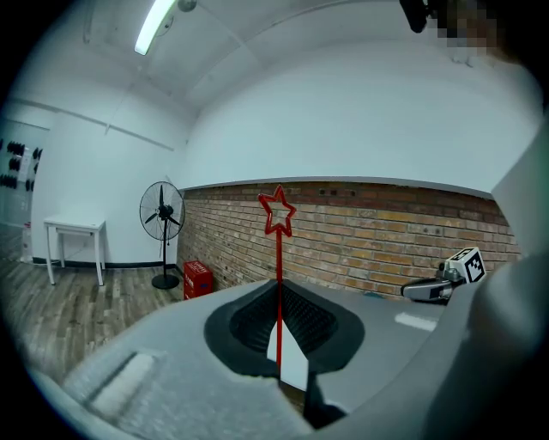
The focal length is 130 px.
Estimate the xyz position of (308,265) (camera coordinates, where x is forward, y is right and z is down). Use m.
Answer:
(0.800, 0.204, 0.307)

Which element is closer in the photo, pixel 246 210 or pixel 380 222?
pixel 380 222

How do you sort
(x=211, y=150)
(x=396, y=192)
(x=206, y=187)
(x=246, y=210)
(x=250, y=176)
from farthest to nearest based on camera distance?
(x=206, y=187)
(x=211, y=150)
(x=246, y=210)
(x=250, y=176)
(x=396, y=192)

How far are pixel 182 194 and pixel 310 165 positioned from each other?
2.28 meters

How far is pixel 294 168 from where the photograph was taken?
0.78 meters

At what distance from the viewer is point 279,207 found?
3.162ft

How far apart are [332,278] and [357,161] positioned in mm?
690

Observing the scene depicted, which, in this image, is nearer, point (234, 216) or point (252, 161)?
point (252, 161)

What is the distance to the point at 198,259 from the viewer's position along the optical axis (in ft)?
4.93

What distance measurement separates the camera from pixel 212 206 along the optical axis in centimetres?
144.1

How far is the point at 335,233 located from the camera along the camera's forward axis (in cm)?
74.3

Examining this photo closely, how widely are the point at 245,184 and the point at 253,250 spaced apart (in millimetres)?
608

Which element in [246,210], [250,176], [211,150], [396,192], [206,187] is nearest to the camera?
[396,192]

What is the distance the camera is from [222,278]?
1.21 metres

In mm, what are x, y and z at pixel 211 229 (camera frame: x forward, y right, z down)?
(1394, -753, 128)

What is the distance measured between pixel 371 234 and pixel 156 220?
2.33 metres

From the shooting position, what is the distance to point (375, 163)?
0.54m

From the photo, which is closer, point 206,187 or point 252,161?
point 252,161

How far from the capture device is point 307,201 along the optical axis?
85.8 centimetres

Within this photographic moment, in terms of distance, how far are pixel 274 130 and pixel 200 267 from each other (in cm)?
149.6

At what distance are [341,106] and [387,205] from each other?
2.312ft

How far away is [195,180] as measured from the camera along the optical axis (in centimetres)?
149.7

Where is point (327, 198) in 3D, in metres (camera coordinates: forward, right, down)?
(0.792, 0.321, -0.121)
